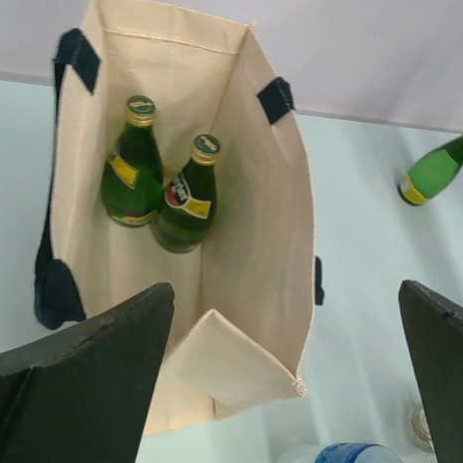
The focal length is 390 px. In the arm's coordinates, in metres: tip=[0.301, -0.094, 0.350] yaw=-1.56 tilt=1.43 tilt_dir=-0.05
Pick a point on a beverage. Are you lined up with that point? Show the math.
Beverage: pixel (183, 220)
Where the gripper would land, going straight down: (176, 409)
Gap right in the image: about -0.029 m
Gap up in the image: about 0.183 m
Image right, in the arm's axes = (cos(yaw), sin(yaw)) = (cos(-1.56), sin(-1.56)) = (0.011, -1.000)
Image up, in the arm's axes = (-sin(yaw), cos(yaw)) = (1.000, 0.011)
Move = gap right * image right + gap up * image up = -0.029 * (0.011, -1.000) + 0.183 * (1.000, 0.011) = (0.183, 0.031) m
Goal = tip + move = (0.301, -0.094) + (0.183, 0.031) = (0.484, -0.063) m
Length of the move = sqrt(0.183^2 + 0.031^2) = 0.186 m
Lined up (within 0.02 m)? 0.186 >= 0.02, so no
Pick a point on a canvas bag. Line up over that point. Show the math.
Canvas bag: pixel (244, 286)
Where the gripper would land, going straight down: (176, 409)
Gap right in the image: about 0.033 m
Gap up in the image: about 0.089 m
Image right, in the arm's axes = (cos(yaw), sin(yaw)) = (cos(-1.56), sin(-1.56)) = (0.011, -1.000)
Image up, in the arm's axes = (-sin(yaw), cos(yaw)) = (1.000, 0.011)
Move = gap right * image right + gap up * image up = 0.033 * (0.011, -1.000) + 0.089 * (1.000, 0.011) = (0.089, -0.032) m
Goal = tip + move = (0.301, -0.094) + (0.089, -0.032) = (0.390, -0.126) m
Length of the move = sqrt(0.089^2 + (-0.032)^2) = 0.095 m
Lined up to begin with (within 0.02 m)? 0.095 >= 0.02, so no
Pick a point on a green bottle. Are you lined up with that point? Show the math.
Green bottle: pixel (132, 175)
Where the gripper would land, going straight down: (176, 409)
Gap right in the image: about -0.089 m
Gap up in the image: about 0.211 m
Image right, in the arm's axes = (cos(yaw), sin(yaw)) = (cos(-1.56), sin(-1.56)) = (0.011, -1.000)
Image up, in the arm's axes = (-sin(yaw), cos(yaw)) = (1.000, 0.011)
Move = gap right * image right + gap up * image up = -0.089 * (0.011, -1.000) + 0.211 * (1.000, 0.011) = (0.210, 0.091) m
Goal = tip + move = (0.301, -0.094) + (0.210, 0.091) = (0.511, -0.003) m
Length of the move = sqrt(0.210^2 + 0.091^2) = 0.229 m
Lined up (within 0.02 m)? 0.229 >= 0.02, so no
